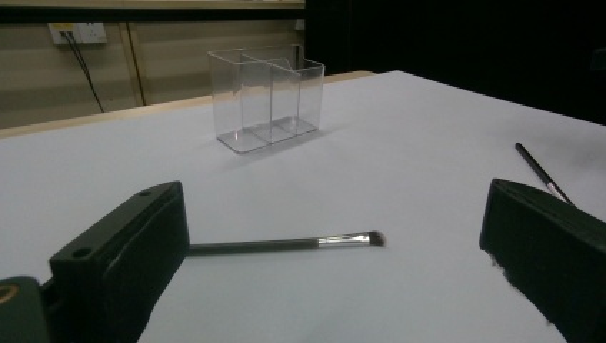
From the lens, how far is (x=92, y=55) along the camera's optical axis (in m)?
1.21

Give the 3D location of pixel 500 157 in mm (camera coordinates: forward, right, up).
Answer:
(382, 244, 17)

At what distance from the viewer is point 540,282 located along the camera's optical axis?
7.0 cm

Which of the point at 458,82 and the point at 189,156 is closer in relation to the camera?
the point at 189,156

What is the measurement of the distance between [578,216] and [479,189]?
0.28 metres

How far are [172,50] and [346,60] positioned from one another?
843 mm

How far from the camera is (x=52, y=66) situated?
3.750ft

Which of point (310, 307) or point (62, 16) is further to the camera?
point (62, 16)

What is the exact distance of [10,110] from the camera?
1.12m

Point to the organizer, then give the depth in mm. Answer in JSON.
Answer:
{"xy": [267, 96], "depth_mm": 337}

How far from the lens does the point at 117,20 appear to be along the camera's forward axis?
0.93m

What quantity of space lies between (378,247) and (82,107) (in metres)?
1.45

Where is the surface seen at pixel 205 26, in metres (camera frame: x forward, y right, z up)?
(1.464, -0.468, 0.688)

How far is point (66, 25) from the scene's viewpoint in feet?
3.64

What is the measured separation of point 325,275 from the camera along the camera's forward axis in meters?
0.21

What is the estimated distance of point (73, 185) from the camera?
282 mm

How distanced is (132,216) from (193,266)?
157mm

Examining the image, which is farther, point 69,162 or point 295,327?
point 69,162
